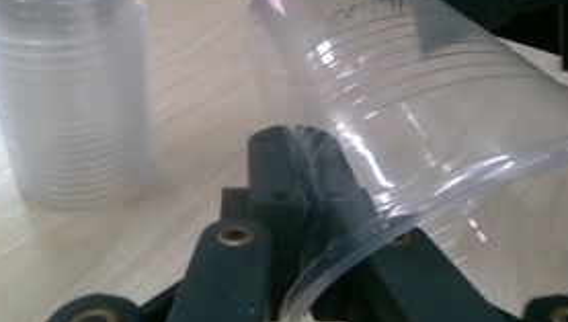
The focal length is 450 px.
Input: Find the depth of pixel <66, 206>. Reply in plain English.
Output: The depth of pixel <66, 206> is 21 cm.
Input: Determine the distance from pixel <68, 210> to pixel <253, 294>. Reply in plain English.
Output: Pixel <68, 210> and pixel <253, 294> sit about 18 cm from each other.
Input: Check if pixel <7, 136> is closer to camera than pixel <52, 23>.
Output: No
